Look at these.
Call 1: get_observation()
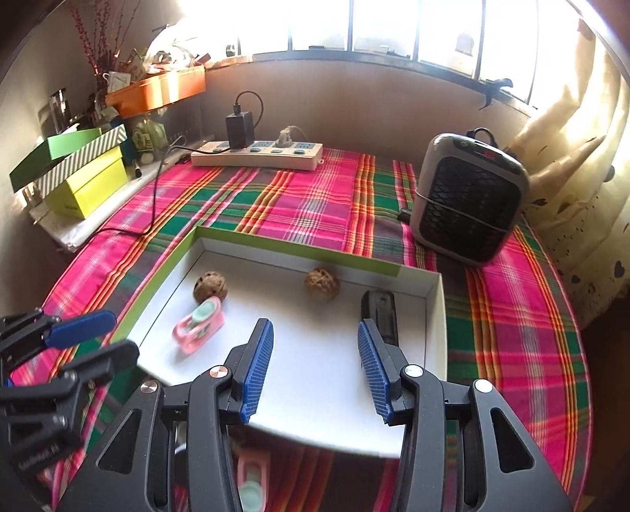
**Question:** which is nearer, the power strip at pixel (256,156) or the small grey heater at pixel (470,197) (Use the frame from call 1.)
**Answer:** the small grey heater

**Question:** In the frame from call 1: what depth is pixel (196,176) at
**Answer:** 15.1 inches

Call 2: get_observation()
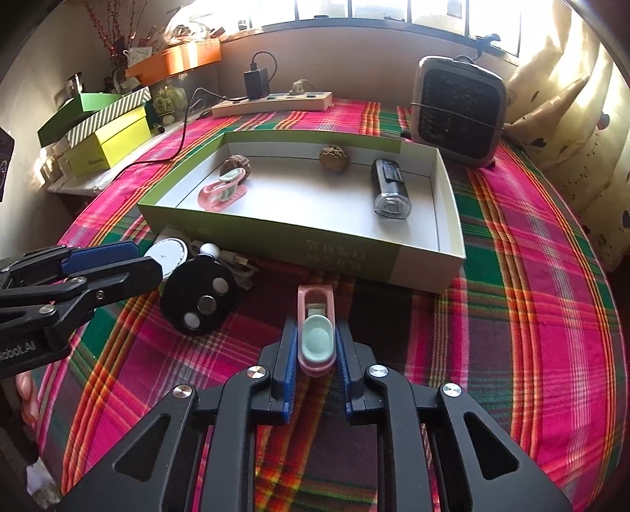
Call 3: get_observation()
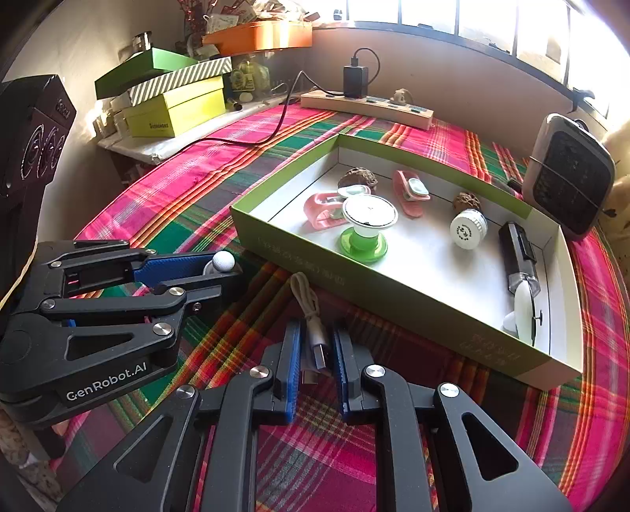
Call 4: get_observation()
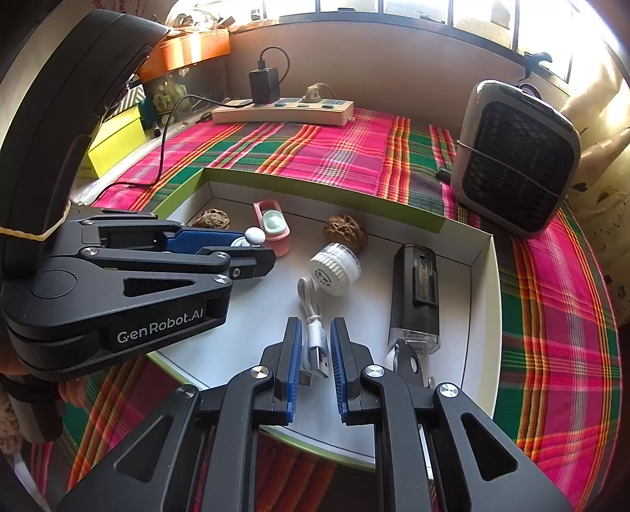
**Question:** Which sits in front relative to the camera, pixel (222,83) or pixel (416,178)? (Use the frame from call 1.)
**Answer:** pixel (416,178)

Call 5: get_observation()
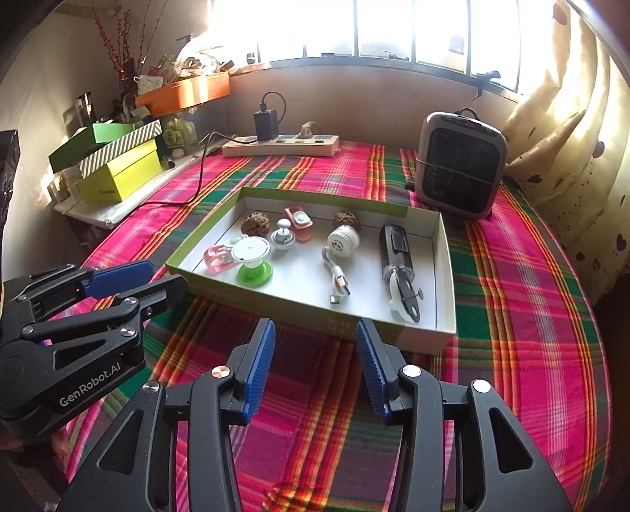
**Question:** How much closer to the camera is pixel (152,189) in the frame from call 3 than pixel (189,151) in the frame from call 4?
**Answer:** 2.5 inches

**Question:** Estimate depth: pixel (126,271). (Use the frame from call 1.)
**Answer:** 9.0 inches

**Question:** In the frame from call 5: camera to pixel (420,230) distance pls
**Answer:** 9.8 inches

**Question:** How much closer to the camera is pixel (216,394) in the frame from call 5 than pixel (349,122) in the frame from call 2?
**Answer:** 10.6 inches

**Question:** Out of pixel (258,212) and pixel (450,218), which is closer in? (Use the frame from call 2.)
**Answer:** pixel (450,218)

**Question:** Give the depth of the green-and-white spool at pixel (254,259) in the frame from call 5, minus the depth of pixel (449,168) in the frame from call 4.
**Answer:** -2.4 inches

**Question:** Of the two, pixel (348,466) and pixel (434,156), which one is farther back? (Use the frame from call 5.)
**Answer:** pixel (434,156)

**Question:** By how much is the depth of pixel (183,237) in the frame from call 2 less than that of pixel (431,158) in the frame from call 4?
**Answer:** 4.4 inches

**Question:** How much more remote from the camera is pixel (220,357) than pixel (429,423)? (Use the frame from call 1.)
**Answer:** 4.7 inches

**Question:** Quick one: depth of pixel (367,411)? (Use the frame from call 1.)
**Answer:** 5.7 inches

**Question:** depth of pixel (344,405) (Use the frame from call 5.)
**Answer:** 5.6 inches

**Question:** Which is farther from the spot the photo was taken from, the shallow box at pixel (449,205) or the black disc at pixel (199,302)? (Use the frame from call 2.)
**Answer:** the shallow box

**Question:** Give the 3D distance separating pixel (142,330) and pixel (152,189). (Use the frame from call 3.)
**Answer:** 9.6 inches

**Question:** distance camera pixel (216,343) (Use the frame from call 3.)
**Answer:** 4.9 inches

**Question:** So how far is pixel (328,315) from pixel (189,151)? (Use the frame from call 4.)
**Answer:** 12.6 inches

